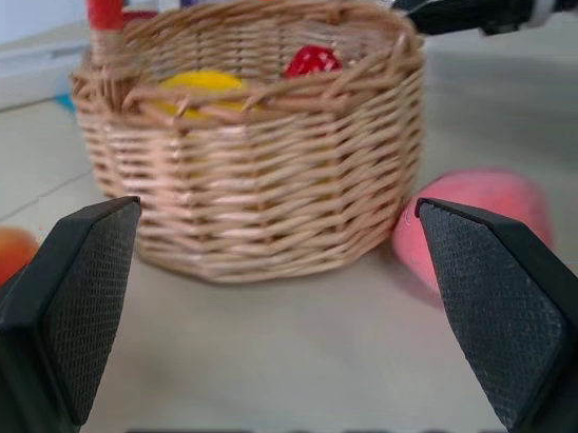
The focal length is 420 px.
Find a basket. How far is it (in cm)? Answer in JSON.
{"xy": [273, 179], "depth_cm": 18.0}
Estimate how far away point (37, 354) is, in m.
0.059
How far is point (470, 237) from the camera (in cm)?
7.9
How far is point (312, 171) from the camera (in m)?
0.183
